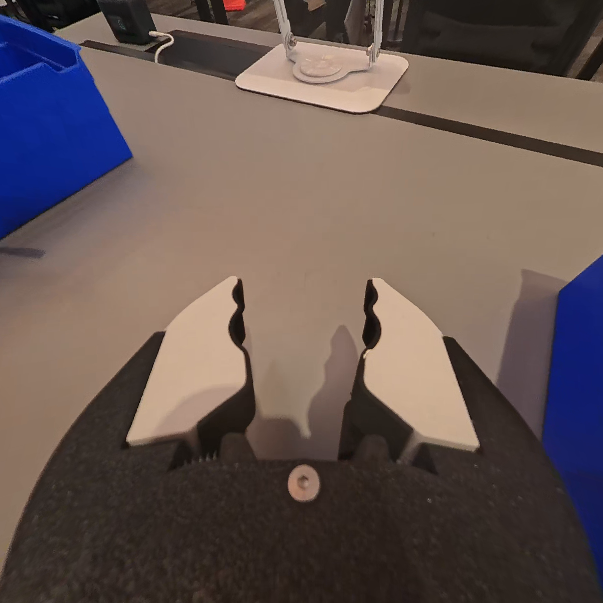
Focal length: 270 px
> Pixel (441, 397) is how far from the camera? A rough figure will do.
7 cm
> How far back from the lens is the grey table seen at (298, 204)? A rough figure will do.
27 cm
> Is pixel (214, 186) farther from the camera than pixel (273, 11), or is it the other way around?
Pixel (273, 11)
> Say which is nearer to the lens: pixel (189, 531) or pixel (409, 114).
Pixel (189, 531)
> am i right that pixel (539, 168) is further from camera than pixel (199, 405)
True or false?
True
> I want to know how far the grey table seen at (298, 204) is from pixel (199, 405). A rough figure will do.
24 cm
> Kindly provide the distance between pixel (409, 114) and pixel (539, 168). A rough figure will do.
16 cm
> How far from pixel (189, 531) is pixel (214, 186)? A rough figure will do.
31 cm
